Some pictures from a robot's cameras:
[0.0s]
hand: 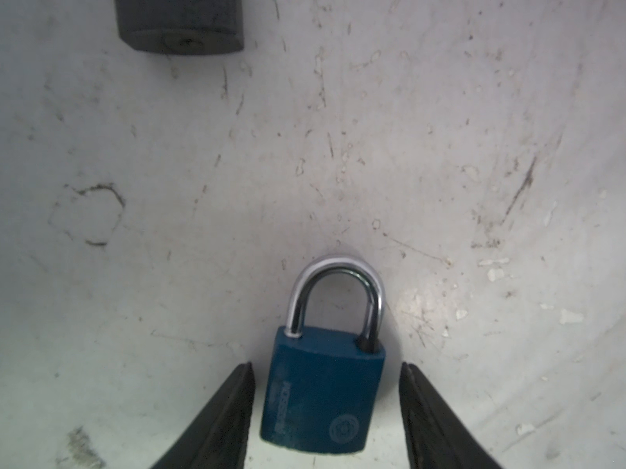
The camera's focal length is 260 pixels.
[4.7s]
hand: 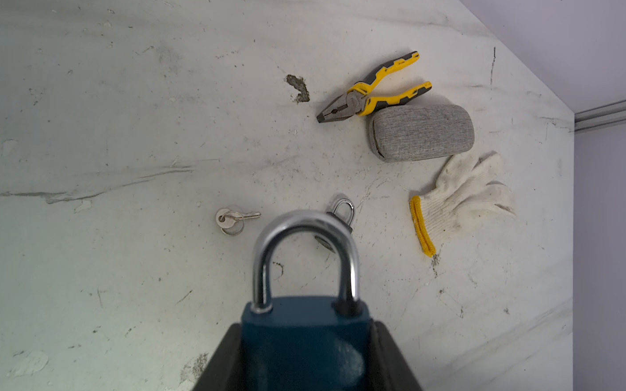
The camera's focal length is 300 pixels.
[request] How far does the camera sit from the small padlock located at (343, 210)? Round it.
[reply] The camera is 12 inches from the small padlock located at (343, 210).
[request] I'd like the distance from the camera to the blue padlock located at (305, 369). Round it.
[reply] The camera is 3 inches from the blue padlock located at (305, 369).
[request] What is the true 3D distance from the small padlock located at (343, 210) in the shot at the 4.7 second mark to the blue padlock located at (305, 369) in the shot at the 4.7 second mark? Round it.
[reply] Approximately 9 inches.
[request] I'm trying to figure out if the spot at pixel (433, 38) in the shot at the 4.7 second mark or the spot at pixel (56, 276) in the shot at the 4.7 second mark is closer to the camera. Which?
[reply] Pretty sure it's the spot at pixel (56, 276) in the shot at the 4.7 second mark.
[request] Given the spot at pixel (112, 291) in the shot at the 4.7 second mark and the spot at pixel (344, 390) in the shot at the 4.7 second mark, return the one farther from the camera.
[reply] The farther one is the spot at pixel (112, 291) in the shot at the 4.7 second mark.
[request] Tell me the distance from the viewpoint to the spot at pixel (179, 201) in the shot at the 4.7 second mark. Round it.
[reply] Its depth is about 9 inches.
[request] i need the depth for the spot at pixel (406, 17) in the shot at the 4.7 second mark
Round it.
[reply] Its depth is about 15 inches.
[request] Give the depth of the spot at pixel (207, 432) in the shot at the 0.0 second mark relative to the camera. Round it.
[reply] It's roughly 3 inches from the lens.
